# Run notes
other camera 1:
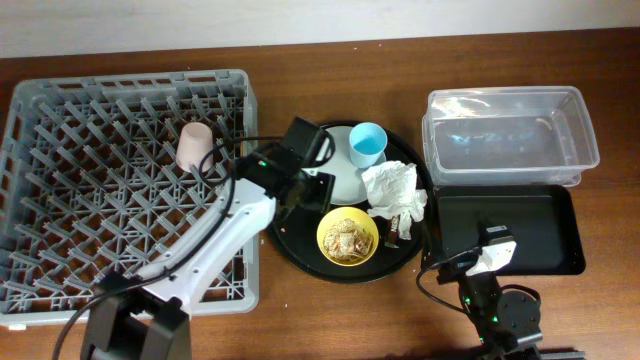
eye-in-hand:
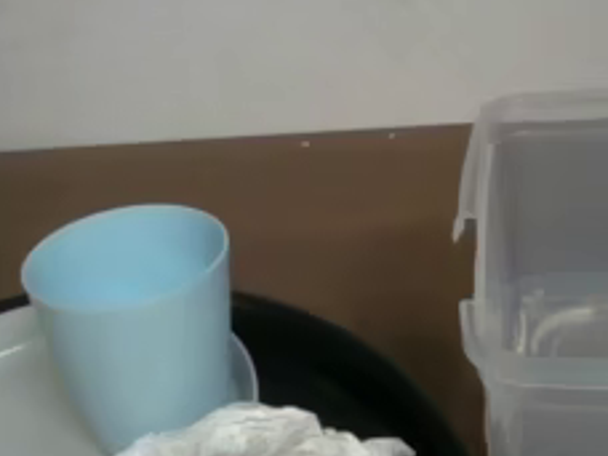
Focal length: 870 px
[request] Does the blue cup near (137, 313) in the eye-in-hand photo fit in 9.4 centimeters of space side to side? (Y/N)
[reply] Y
